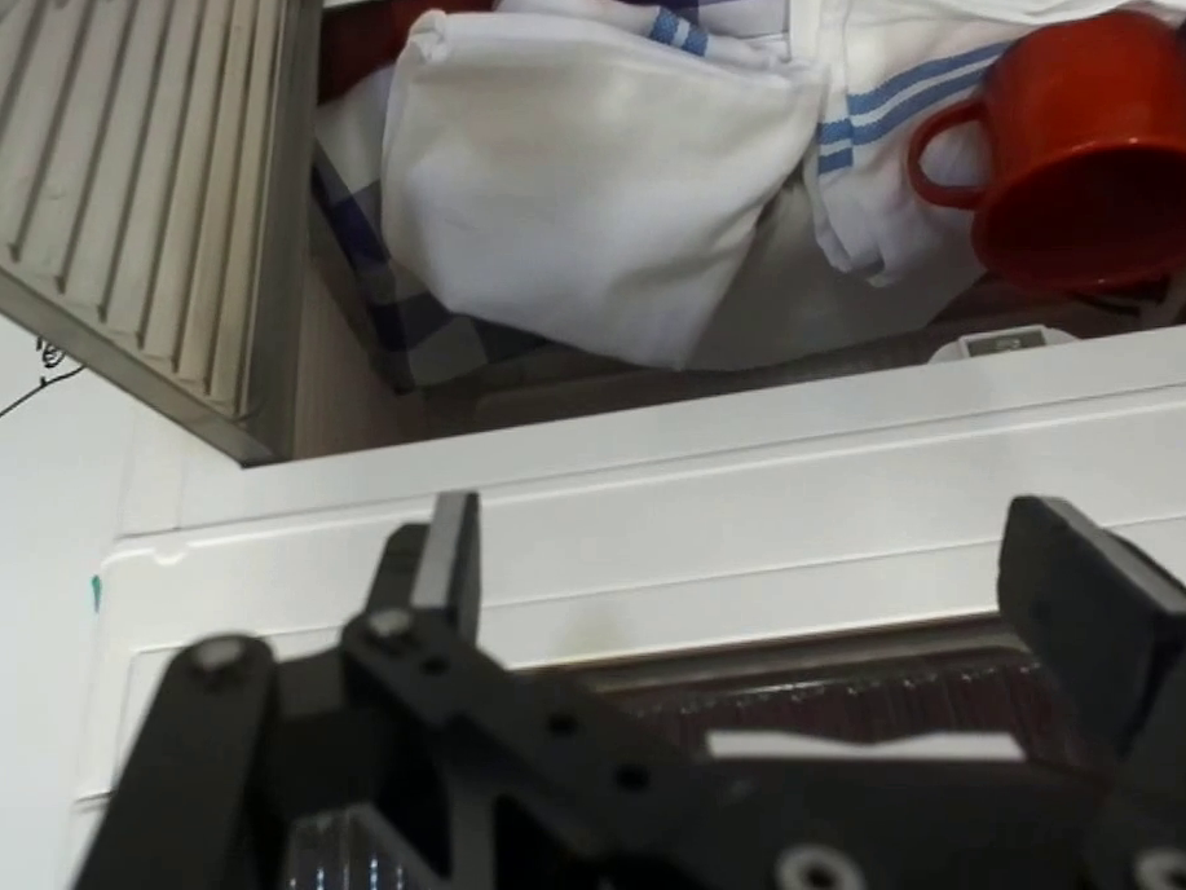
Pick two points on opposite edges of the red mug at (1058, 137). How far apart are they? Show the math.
True span ~ 10.8 cm
Edge pixels: (1021, 39), (1117, 290)
Span in the image = sqrt((1117 - 1021)**2 + (290 - 39)**2) = 269 px
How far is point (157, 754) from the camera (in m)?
0.091
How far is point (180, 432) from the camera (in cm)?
25.4
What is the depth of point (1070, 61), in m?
0.353
